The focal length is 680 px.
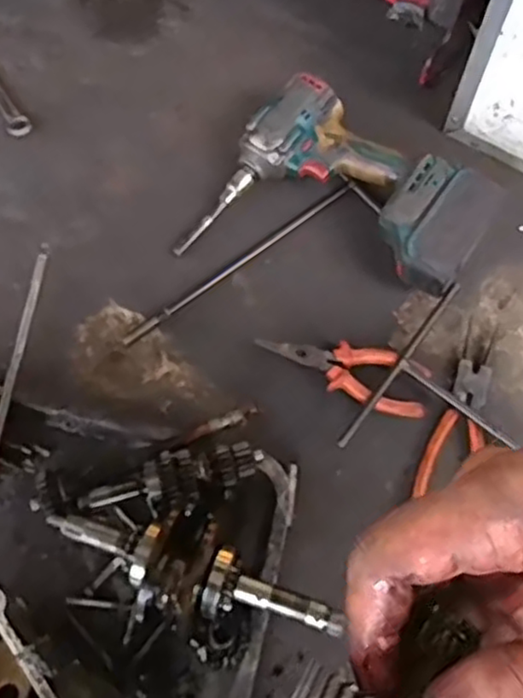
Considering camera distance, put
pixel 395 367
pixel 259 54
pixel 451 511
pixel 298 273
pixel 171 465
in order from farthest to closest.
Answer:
pixel 259 54, pixel 298 273, pixel 395 367, pixel 171 465, pixel 451 511

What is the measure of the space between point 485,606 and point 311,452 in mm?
395

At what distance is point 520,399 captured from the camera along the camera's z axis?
630 millimetres

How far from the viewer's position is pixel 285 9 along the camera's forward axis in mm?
787

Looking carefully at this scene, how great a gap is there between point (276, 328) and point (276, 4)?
1.393 feet

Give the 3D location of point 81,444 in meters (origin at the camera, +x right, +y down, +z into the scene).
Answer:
(-0.156, 0.080, 0.612)

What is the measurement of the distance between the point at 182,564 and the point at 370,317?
290 millimetres

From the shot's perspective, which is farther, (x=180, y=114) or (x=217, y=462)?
(x=180, y=114)

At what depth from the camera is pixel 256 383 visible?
2.098 feet

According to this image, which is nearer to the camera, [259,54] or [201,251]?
[201,251]

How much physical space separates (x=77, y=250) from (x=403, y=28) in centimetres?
43.3

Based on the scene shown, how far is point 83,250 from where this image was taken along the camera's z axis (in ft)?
2.286

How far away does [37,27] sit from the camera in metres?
0.806

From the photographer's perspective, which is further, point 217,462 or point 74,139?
point 74,139

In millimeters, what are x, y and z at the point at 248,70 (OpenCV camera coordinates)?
(-15, -331, 773)

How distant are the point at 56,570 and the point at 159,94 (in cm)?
50.4

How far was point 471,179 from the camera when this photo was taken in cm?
61.3

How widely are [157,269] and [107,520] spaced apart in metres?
0.244

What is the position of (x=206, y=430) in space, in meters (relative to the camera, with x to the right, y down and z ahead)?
(-0.046, 0.065, 0.586)

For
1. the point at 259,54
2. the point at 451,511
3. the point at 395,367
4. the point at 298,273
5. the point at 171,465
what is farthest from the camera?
the point at 259,54

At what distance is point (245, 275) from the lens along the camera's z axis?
0.682 metres

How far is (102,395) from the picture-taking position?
636 mm

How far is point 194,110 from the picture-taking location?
742 mm
